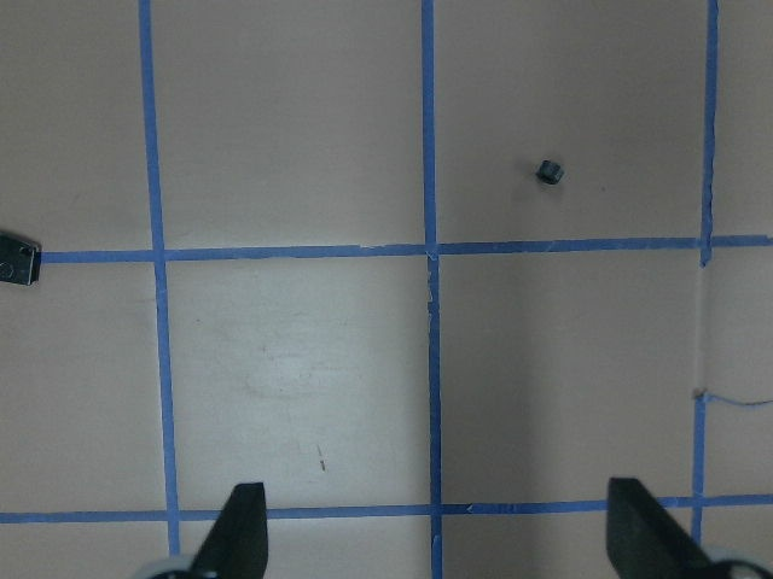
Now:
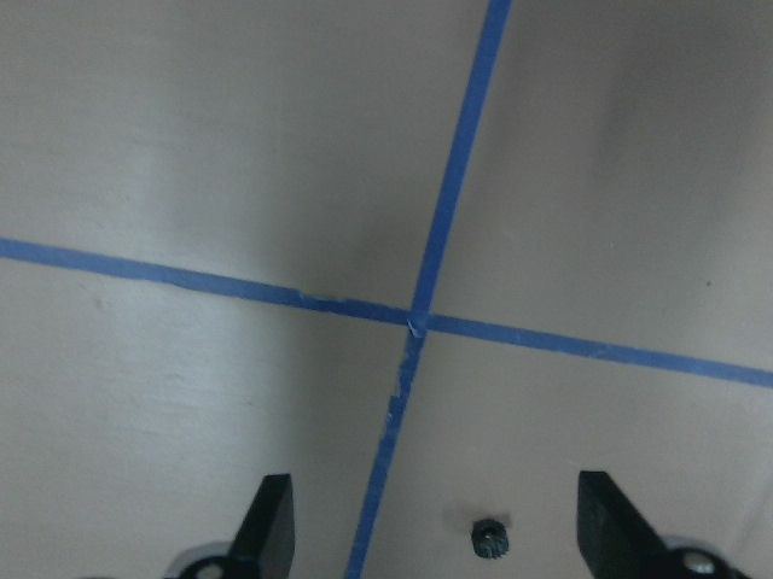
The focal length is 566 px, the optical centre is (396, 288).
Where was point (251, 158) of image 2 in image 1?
[318, 174]
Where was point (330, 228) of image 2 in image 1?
[368, 204]
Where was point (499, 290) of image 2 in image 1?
[476, 220]
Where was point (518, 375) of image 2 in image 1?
[505, 273]
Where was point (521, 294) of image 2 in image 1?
[490, 220]
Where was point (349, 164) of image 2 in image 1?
[370, 165]
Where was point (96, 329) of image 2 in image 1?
[249, 293]
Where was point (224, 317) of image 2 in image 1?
[318, 271]
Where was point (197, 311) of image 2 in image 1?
[303, 270]
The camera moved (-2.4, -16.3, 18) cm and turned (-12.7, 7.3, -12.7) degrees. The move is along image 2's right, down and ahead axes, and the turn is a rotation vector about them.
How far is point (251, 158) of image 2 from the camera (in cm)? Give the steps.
Match in image 1: (318, 174)
Lens distortion: small
With the camera's turn undone = (318, 174) rotated by (12.7, -7.3, 12.7) degrees = (279, 6)
Parallax in y = 6 - 158 = -152 px
Pixels from centre = 6 - 288 = -282 px
Depth = (focal length × move down - pixels from centre × move ahead) / parallax = (566 × (-16.3) - (-282) × 18) / (-152) = (-9225.8 - (-5076)) / (-152) = -4149.8 / (-152) = 27.3 cm
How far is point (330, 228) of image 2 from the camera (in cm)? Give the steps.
Match in image 1: (368, 204)
Lens distortion: small
With the camera's turn undone = (368, 204) rotated by (12.7, -7.3, 12.7) degrees = (327, 55)
Parallax in y = 55 - 228 = -173 px
Pixels from centre = 55 - 288 = -233 px
Depth = (focal length × move down - pixels from centre × move ahead) / parallax = (566 × (-16.3) - (-233) × 18) / (-173) = (-9225.8 - (-4194)) / (-173) = -5031.8 / (-173) = 29.1 cm
